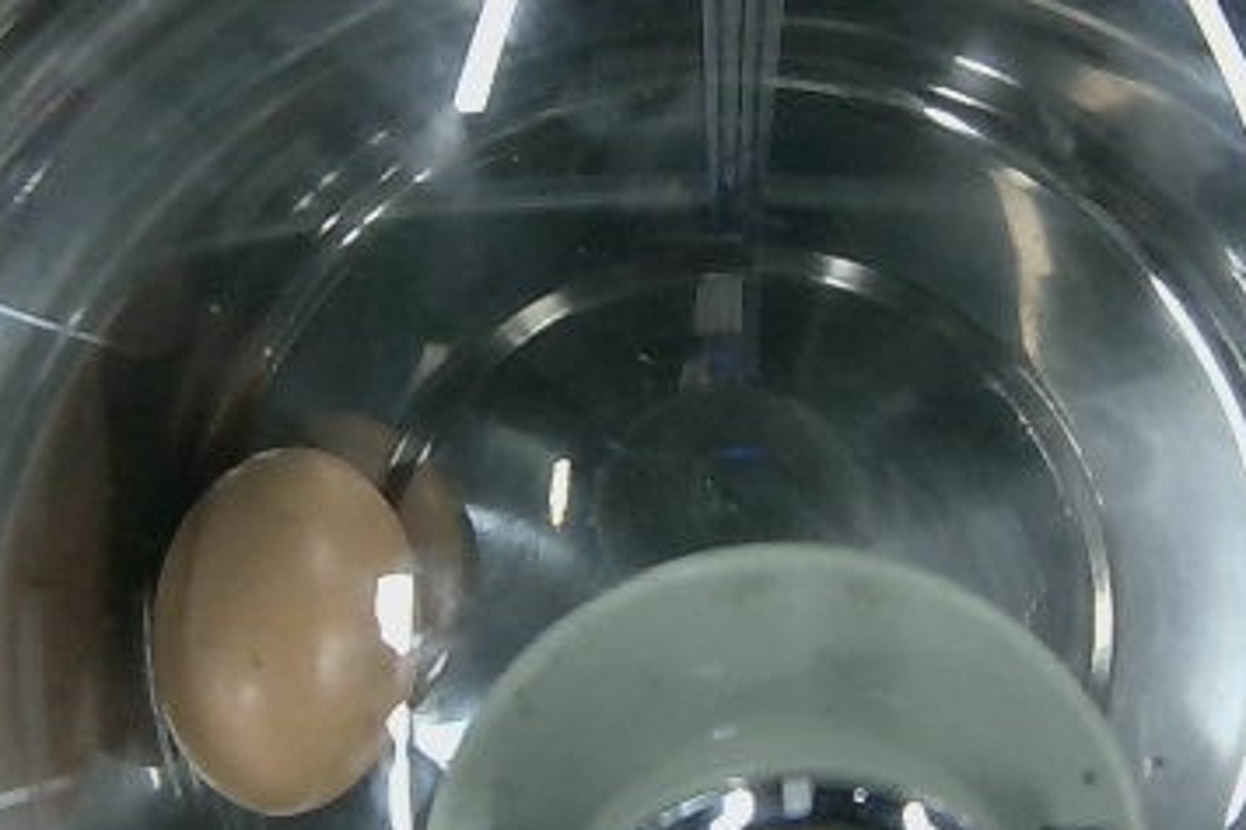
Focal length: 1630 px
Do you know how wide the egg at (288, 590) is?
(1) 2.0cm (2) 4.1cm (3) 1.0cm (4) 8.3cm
(2)
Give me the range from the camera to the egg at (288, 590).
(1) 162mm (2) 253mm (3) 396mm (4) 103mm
(2)
